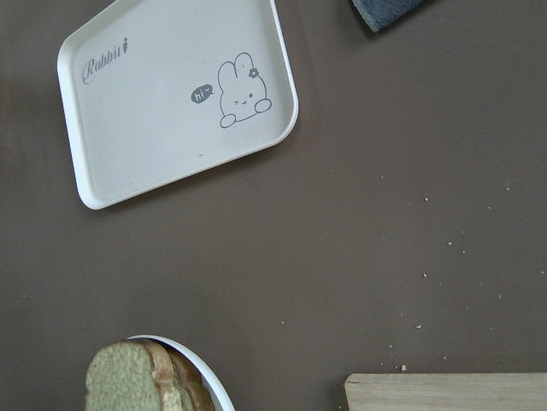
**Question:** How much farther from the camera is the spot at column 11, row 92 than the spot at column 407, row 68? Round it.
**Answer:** 0.27 m

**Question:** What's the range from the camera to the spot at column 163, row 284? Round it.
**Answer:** 0.44 m

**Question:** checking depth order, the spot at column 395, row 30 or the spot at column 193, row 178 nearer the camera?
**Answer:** the spot at column 395, row 30

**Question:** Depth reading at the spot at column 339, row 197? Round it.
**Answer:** 0.34 m

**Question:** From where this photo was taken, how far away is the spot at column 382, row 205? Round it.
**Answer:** 0.32 m

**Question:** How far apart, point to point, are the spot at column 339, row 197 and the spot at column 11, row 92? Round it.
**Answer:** 0.53 m

